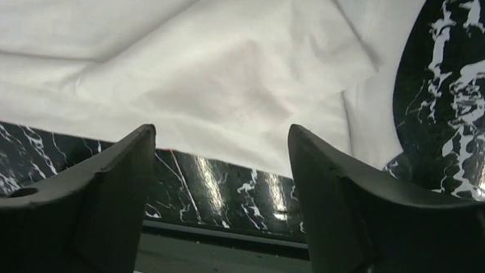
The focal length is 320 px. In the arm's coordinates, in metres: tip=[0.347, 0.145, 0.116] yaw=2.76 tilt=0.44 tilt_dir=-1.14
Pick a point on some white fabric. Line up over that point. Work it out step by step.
White fabric: pixel (119, 9)
Going straight down, the gripper lands at: (269, 40)
Error right in the picture ≈ -0.122 m
Error up in the picture ≈ 0.012 m
Picture right, in the arm's axes = (cos(yaw), sin(yaw)) = (cos(2.76), sin(2.76)) = (-0.928, 0.372)
Picture up, in the arm's axes = (-sin(yaw), cos(yaw)) = (-0.372, -0.928)
Move = error right × picture right + error up × picture up = -0.122 × (-0.928, 0.372) + 0.012 × (-0.372, -0.928) = (0.109, -0.057) m
New position = tip + move = (0.347, 0.145) + (0.109, -0.057) = (0.456, 0.088) m
Length of the move = √(0.109² + (-0.057)²) = 0.123 m
Lined up already (within 0.02 m)? 0.123 ≥ 0.02, so no
